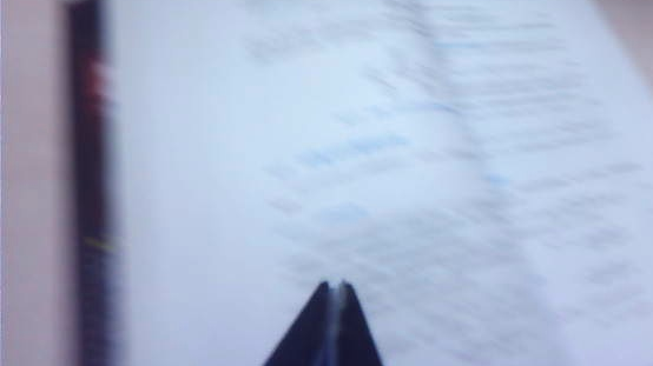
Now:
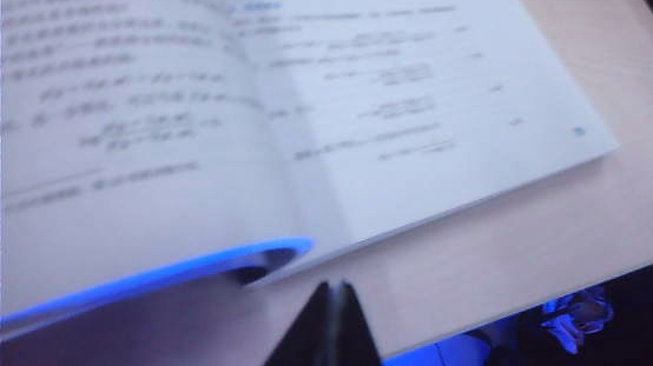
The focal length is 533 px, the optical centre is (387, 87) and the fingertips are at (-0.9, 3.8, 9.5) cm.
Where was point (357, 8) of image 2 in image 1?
[563, 175]
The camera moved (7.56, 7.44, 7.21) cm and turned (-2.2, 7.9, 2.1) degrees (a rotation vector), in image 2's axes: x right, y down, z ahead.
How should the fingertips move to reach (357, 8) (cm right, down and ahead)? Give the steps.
In image 1: (563, 175)
Lens distortion: small
Corrected for the turn = (563, 175) rotated by (2.2, -7.9, -2.1) degrees = (486, 146)
Disparity in y = 146 − 8 = 138 px
Pixels from centre = 146 − 87 = 59 px
Depth = (focal length × move down − pixels from centre × move ahead) / disparity = (533 × 7.44 − 59 × 7.21) / 138 = (3965.52 − 425.39) / 138 = 3540.13 / 138 = 25.7 cm
Right of the camera = (x − centre x) × depth / focal length = (357 − 387) × 25.7 / 533 = -1.4 cm
Down from the camera = (y − centre y) × depth / focal length = (8 − 87) × 25.7 / 533 = -3.8 cm
From the fingertips = (right, down, depth) − fingertips = (-1.4, -3.8, 25.7) − (-0.9, 3.8, 9.5) = (-0.5, -7.6, 16.2) cm
Would closing now pinch that exact spot? no
